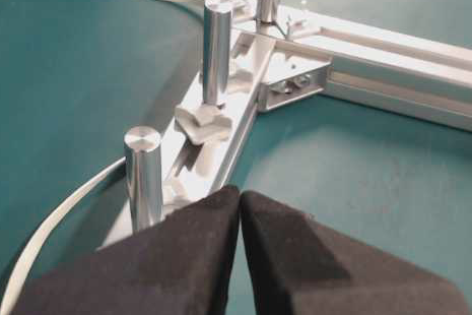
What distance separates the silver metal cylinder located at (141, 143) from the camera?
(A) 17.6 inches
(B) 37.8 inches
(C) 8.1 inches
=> C
